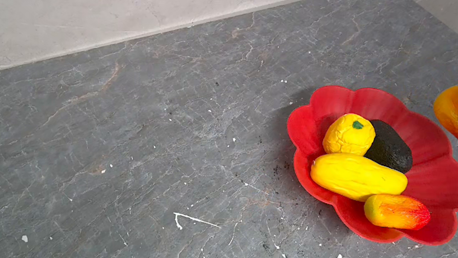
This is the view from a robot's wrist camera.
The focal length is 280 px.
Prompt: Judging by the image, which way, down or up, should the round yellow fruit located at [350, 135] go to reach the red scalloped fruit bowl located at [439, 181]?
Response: down

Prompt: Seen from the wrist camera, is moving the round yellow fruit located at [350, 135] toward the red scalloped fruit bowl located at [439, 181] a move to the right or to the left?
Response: right

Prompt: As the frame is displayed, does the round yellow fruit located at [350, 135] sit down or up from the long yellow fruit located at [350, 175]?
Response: up

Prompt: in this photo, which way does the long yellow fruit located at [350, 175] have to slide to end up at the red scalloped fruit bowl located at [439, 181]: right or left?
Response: right

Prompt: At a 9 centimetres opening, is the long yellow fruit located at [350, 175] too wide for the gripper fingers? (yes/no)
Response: no

